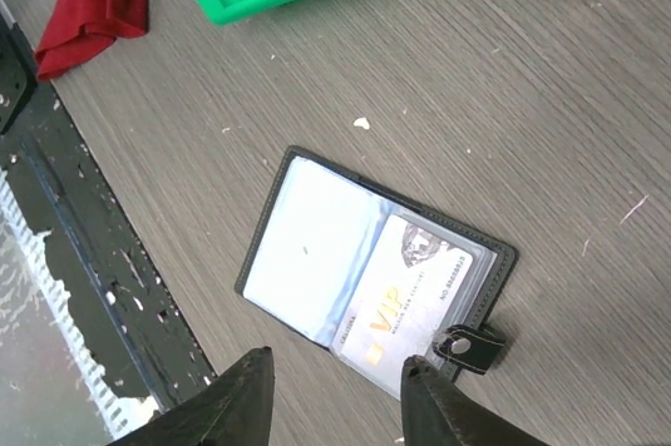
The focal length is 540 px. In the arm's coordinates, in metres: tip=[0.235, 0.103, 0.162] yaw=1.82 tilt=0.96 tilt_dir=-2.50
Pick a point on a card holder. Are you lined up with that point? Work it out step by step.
Card holder: pixel (376, 274)
Spot straight below the gripper: (459, 337)
Gap right in the picture ≈ -0.055 m
Gap up in the picture ≈ 0.031 m
Picture right, in the arm's axes = (cos(yaw), sin(yaw)) = (cos(1.82), sin(1.82)) = (-0.247, 0.969)
Picture up, in the arm's axes = (-sin(yaw), cos(yaw)) = (-0.969, -0.247)
Move = gap right · picture right + gap up · picture up = -0.055 · (-0.247, 0.969) + 0.031 · (-0.969, -0.247) = (-0.016, -0.061) m
Target = tip + move = (0.235, 0.103) + (-0.016, -0.061) = (0.219, 0.042) m
Distance to move = √((-0.016)² + (-0.061)²) = 0.063 m
Lined up (within 0.02 m)? 0.063 ≥ 0.02, so no
